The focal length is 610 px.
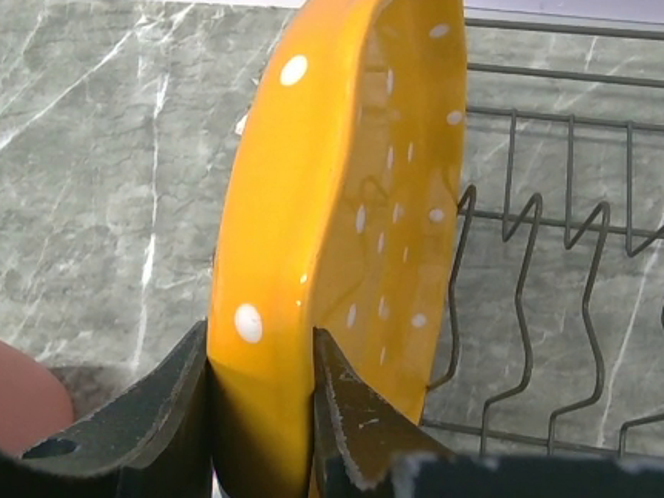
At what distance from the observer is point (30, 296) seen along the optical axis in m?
0.341

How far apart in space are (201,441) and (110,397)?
24.2cm

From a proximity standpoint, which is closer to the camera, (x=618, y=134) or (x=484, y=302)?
(x=484, y=302)

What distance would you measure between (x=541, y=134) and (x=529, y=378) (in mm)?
140

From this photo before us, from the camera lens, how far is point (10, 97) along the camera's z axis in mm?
389

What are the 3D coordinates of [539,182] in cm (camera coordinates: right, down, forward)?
(11.6, -3.7, 34.7)

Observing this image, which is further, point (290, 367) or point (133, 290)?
point (133, 290)

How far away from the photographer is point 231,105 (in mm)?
376

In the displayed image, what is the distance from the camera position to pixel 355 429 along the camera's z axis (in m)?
0.084

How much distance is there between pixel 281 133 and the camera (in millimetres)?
100

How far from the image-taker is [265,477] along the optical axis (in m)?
0.099

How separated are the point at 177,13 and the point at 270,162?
34.7 cm

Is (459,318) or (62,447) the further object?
(459,318)

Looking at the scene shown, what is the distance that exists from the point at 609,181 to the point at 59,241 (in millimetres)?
319

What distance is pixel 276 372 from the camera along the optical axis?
3.69 inches

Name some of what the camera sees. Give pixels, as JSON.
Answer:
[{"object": "orange scalloped plate", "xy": [341, 202]}]

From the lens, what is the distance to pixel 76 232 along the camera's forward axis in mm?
353

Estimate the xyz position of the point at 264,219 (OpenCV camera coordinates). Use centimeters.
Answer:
(-1.1, -0.5, 9.7)
